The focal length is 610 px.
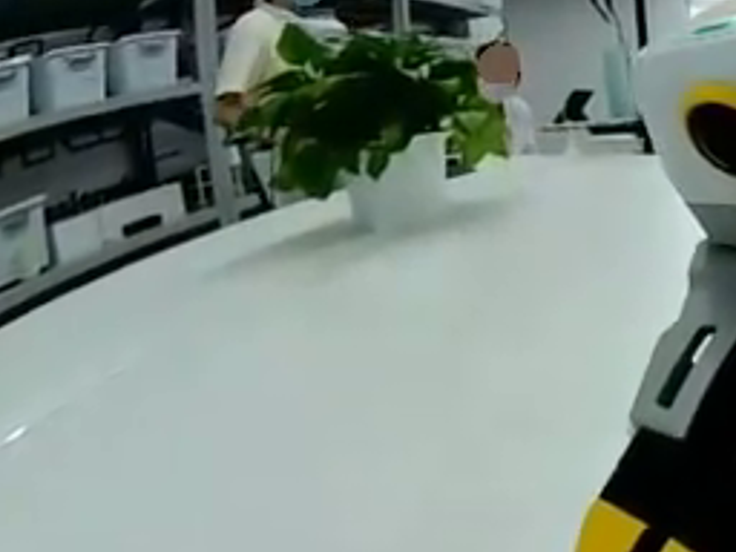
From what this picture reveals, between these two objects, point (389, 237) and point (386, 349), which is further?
point (389, 237)

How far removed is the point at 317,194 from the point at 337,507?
64.1 cm

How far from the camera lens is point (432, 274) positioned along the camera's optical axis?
0.566 meters

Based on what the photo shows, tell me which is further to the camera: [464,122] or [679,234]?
[464,122]

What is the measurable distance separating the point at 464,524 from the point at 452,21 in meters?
4.773

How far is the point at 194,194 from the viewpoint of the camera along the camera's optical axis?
283.5cm

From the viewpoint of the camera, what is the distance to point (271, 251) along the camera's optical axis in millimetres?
866

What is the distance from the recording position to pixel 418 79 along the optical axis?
0.750 meters

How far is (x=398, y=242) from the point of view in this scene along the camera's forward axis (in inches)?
29.08

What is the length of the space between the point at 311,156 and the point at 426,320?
1.486 ft

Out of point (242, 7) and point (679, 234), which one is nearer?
point (679, 234)

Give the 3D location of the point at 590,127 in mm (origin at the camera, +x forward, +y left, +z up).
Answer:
(1929, -703, 526)

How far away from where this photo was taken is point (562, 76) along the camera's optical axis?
540.7 cm

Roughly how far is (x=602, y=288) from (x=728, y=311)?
0.314 meters

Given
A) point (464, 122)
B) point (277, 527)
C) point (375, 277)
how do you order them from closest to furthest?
1. point (277, 527)
2. point (375, 277)
3. point (464, 122)

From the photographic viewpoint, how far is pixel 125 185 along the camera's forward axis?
9.056 feet

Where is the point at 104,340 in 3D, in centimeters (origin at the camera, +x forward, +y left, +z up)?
(60.3, 28.1, -4.7)

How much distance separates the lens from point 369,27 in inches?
155.18

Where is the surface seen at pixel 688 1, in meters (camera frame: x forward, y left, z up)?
(4.792, -2.648, 2.790)

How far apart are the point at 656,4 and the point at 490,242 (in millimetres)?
5596

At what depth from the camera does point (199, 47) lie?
2382 mm

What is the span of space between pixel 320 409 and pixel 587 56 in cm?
570.7

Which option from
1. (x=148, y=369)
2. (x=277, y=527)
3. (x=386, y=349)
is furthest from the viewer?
(x=148, y=369)
